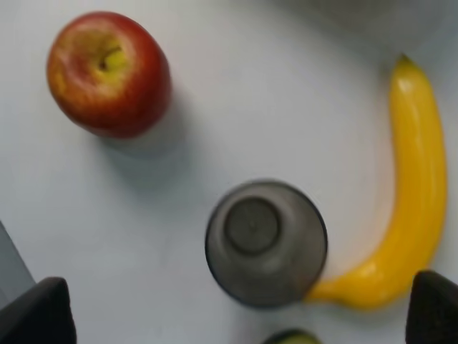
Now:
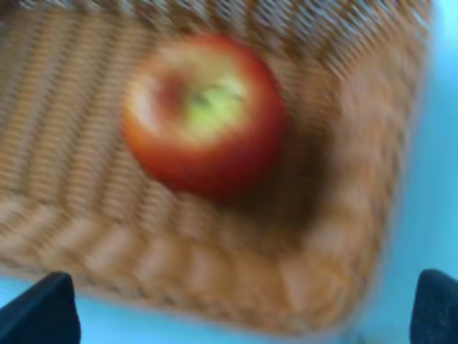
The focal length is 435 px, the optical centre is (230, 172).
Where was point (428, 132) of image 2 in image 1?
out of view
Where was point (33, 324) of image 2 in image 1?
on the gripper
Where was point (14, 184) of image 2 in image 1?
out of view
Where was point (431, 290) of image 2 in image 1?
on the gripper
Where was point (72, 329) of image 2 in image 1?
on the gripper
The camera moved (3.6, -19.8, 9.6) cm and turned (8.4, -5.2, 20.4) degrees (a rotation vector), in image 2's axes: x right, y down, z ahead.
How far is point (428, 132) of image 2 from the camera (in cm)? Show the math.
Match in image 1: out of view, so can't triangulate
Depth by eye ≈ 27.0 cm
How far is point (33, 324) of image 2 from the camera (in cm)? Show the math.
Match in image 1: it moves with the camera, so can't triangulate
Depth by eye ≈ 10.6 cm
